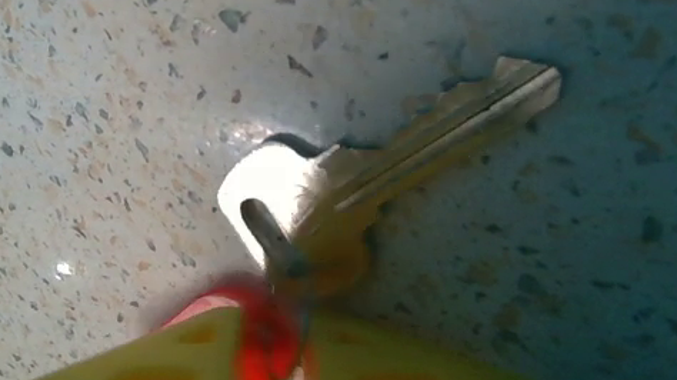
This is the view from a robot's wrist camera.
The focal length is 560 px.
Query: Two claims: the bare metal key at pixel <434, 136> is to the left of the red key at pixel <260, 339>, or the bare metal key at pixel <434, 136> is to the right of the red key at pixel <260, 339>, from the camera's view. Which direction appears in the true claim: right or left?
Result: Right.
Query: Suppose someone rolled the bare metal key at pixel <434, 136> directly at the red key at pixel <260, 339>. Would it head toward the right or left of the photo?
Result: Left.
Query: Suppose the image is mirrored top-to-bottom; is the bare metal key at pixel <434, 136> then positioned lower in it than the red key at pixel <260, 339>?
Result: Yes.
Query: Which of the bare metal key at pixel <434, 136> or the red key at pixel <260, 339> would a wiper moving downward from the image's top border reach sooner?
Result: The bare metal key.
